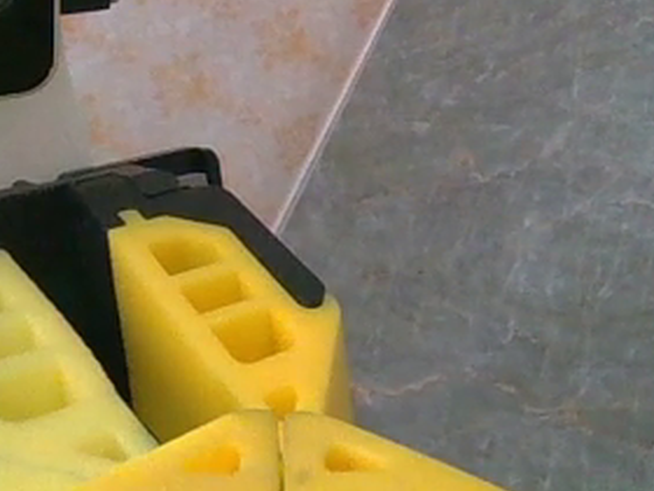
Say the depth of the spot at pixel <631, 241>. Report lengths in centimeters. Just the number.
42.2
Does the spot at pixel <8, 398> sit beyond the 9 cm mark from the camera?
Yep.
For this image, determine the depth of the spot at pixel <554, 178>. Report lengths in centimeters. Just the number.
47.6
Need to know the nearer one: the spot at pixel <412, 260> or the spot at pixel <61, 277>.
spot at pixel <61, 277>
Report the depth value at the spot at pixel <372, 424>. Report lengths in centimeters. Just the number.
53.4
Tell me the distance from the viewpoint to the spot at pixel <461, 445>. Report lengths in centimeters. Just the number.
47.1
